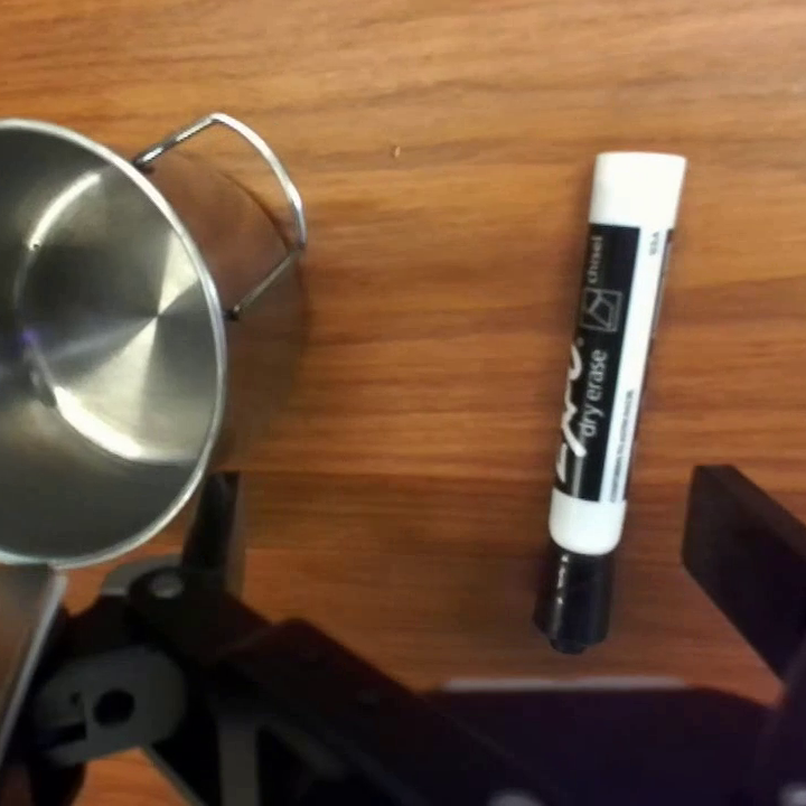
the marker measured length	12.4 cm
the marker measured width	1.7 cm
depth at the marker	18.2 cm
Distance (the silver pot near <64, 275>, the marker near <636, 177>)	15.9 cm
